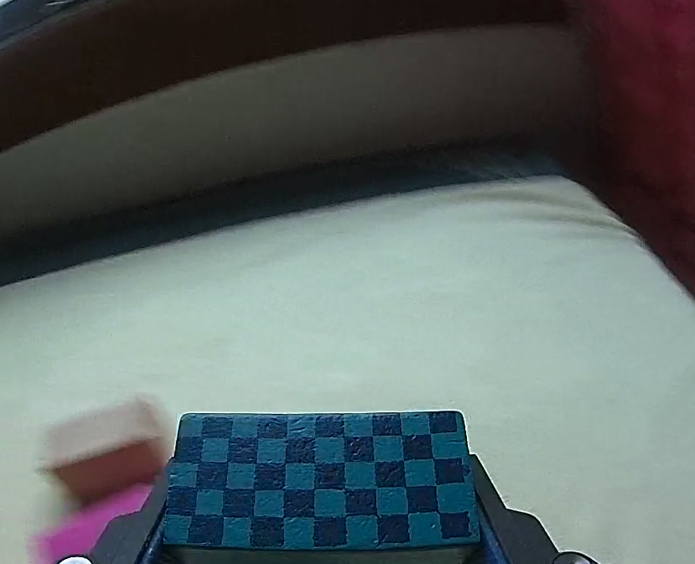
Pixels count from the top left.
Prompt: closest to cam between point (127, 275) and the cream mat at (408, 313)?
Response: the cream mat at (408, 313)

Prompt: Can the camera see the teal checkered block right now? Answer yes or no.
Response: yes

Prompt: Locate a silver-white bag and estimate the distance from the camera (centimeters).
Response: not in the image

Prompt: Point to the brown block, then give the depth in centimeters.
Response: (106, 447), 21 centimetres

